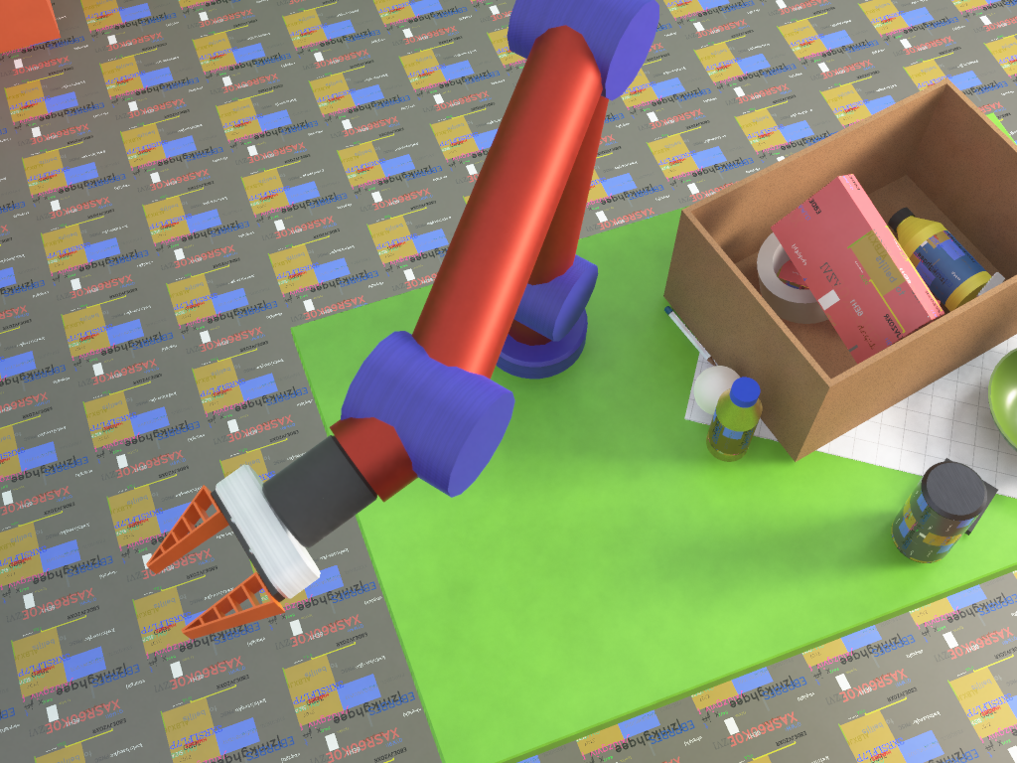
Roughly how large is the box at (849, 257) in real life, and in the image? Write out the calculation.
Real span ≈ 18.0 cm
Endpoints: (810, 197), (901, 338)
Span in pixels = sqrt((901 - 810)^2 + (338 - 197)^2) = 168 px
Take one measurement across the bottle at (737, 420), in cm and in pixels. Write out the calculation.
Real span ≈ 4.6 cm
Endpoints: (714, 412), (755, 426)
Span in pixels = sqrt((755 - 714)^2 + (426 - 412)^2) = 43 px
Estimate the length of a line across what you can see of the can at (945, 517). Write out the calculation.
Real span ≈ 6.4 cm
Endpoints: (910, 494), (966, 531)
Span in pixels = sqrt((966 - 910)^2 + (531 - 494)^2) = 67 px
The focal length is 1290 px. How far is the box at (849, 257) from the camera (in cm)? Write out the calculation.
Distance = focal length * real span / span in pixels = 1290 * 18.0 / 168 = 138.2 cm
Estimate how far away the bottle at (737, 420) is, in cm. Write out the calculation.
Distance = focal length * real span / span in pixels = 1290 * 4.6 / 43 = 138.0 cm
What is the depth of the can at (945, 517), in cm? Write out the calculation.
Distance = focal length * real span / span in pixels = 1290 * 6.4 / 67 = 123.2 cm
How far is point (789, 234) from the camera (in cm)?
142.3
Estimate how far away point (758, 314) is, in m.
1.367
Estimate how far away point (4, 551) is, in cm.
216.3
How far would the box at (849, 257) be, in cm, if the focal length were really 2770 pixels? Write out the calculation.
Distance = focal length * real span / span in pixels = 2770 * 18.0 / 168 = 296.8 cm
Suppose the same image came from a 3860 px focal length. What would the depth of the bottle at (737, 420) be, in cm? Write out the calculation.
Distance = focal length * real span / span in pixels = 3860 * 4.6 / 43 = 412.9 cm
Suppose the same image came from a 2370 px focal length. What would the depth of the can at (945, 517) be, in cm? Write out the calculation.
Distance = focal length * real span / span in pixels = 2370 * 6.4 / 67 = 226.4 cm
